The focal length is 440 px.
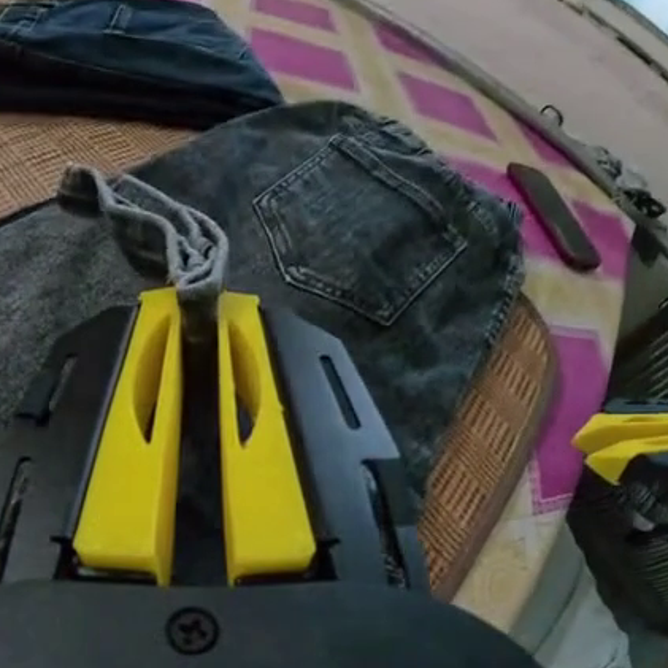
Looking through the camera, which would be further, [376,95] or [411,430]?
[376,95]

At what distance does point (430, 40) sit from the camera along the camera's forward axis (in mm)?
817

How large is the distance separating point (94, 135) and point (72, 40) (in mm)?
105

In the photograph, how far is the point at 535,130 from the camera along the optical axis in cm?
79.2

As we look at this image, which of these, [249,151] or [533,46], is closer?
[249,151]

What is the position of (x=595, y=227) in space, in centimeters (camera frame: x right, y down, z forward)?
(41.2, -14.8, 63.4)

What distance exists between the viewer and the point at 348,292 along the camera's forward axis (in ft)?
0.96

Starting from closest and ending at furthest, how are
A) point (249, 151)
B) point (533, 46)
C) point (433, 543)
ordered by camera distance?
point (433, 543), point (249, 151), point (533, 46)

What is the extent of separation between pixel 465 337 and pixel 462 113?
1.662 ft

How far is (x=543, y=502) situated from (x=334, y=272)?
0.22 metres

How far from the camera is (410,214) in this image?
1.165 feet

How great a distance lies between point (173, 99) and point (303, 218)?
6.86 inches

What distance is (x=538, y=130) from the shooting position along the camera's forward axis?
2.586 feet

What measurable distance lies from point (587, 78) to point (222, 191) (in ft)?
2.82

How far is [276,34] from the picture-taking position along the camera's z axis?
0.60 meters

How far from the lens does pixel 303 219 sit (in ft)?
1.01

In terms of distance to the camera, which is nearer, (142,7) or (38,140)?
(38,140)

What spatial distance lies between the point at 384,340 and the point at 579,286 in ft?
1.09

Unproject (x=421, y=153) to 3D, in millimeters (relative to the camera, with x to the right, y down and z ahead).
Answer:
(90, -170, 413)

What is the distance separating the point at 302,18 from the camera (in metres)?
0.69

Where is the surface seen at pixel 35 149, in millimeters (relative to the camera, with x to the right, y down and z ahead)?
(-220, -139, 265)

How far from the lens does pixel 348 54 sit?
0.64 m

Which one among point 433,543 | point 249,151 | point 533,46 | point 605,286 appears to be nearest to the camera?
point 433,543
